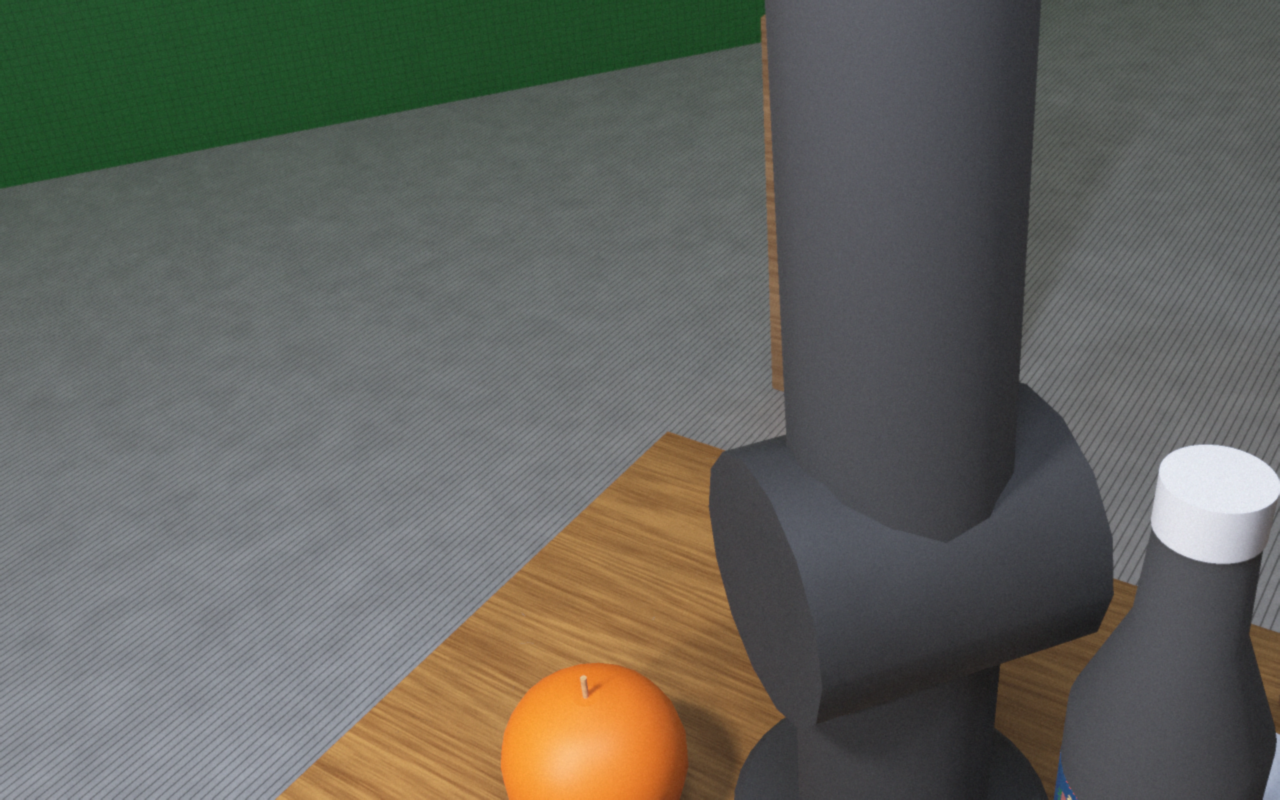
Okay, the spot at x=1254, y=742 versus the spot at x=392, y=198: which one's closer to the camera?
The spot at x=1254, y=742.
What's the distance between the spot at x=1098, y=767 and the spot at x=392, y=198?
2420 mm.
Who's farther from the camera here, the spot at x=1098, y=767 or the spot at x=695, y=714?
The spot at x=695, y=714.
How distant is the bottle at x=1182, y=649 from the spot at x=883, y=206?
151 mm.
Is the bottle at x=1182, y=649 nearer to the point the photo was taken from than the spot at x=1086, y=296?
Yes.
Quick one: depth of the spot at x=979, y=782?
479 mm.
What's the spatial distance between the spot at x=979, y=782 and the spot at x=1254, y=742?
116 mm.
